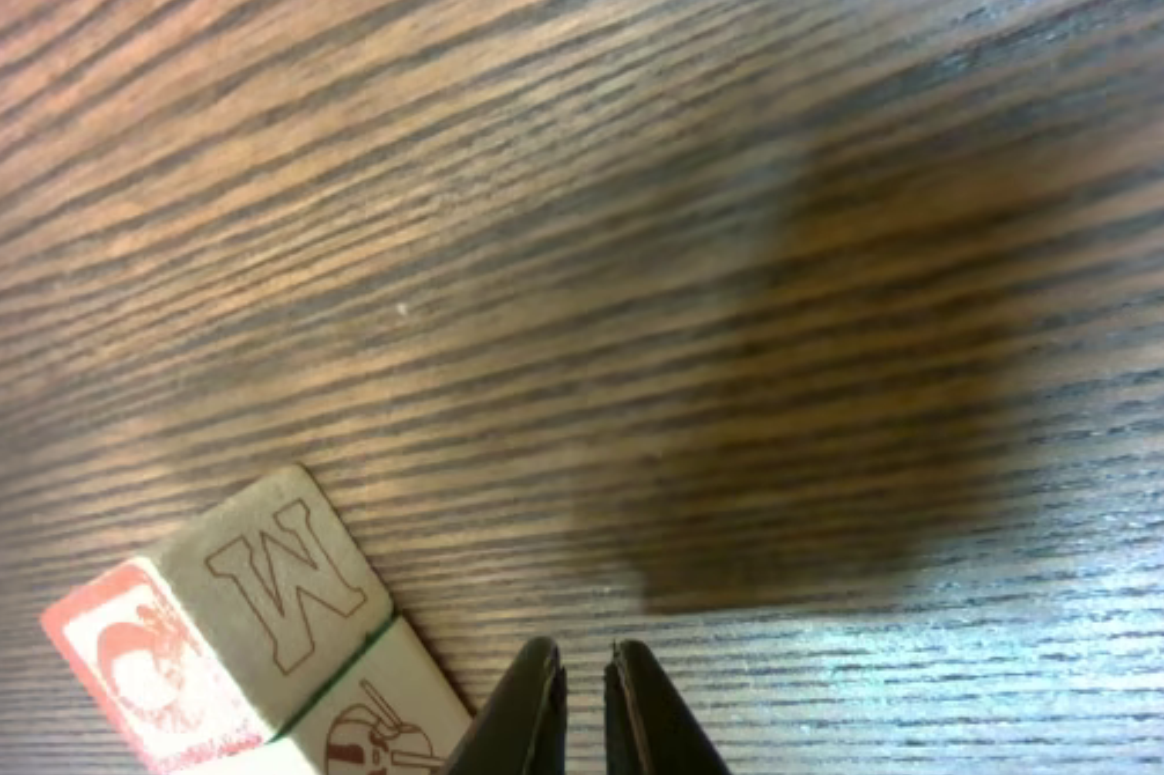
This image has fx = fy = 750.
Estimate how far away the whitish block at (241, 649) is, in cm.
9.8
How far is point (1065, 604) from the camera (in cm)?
8.6
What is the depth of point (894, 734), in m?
0.10
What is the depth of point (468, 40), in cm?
8.8
